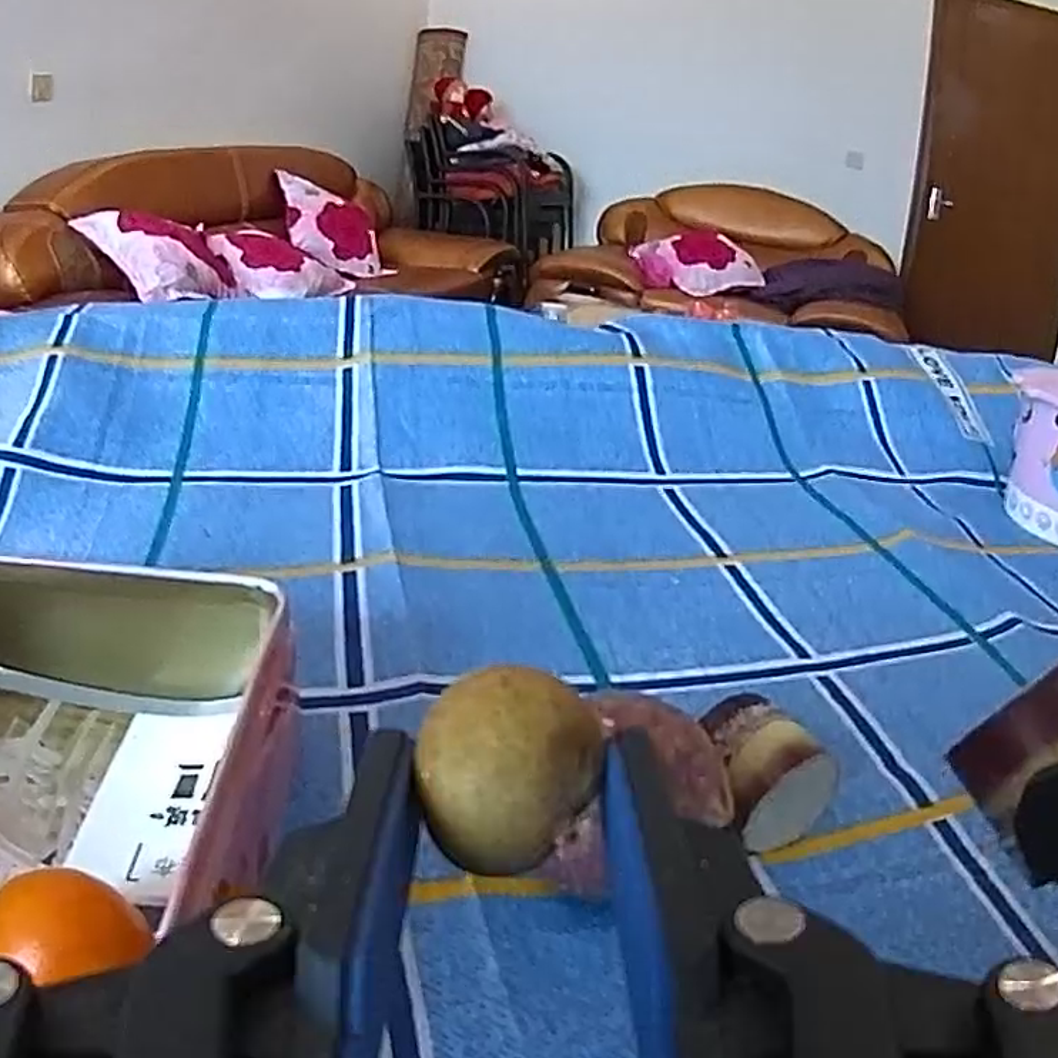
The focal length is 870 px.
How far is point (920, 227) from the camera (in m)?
3.72
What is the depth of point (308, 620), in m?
0.29
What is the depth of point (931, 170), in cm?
360.6
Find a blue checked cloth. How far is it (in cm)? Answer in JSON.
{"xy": [679, 509], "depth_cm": 40.3}
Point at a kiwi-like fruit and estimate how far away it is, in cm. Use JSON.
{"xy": [505, 747], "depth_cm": 10.7}
